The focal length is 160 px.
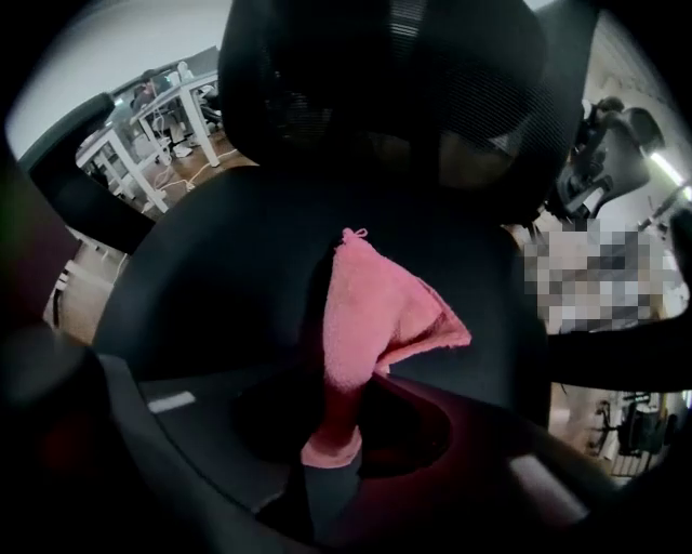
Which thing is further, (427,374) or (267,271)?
(267,271)

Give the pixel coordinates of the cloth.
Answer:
(368,315)

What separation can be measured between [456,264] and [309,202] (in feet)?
0.510

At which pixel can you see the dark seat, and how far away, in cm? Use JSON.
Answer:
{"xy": [207, 272], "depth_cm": 11.7}

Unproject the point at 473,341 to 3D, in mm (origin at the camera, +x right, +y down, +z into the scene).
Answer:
(91, 48, 96)

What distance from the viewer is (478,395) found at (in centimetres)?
7.9

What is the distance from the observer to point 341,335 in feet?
0.302

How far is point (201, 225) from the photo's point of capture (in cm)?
14.2

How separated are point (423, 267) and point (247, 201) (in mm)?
196

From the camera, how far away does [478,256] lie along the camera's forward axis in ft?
0.441

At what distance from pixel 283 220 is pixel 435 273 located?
145mm

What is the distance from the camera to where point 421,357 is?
0.093m

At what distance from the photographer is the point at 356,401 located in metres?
0.083

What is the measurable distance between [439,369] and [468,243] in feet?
0.408

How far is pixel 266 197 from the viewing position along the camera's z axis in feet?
0.540

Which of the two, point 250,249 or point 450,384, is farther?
point 250,249

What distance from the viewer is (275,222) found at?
14.6cm

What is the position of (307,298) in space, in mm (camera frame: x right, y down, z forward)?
(-28, 16, 113)

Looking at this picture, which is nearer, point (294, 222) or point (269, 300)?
point (269, 300)
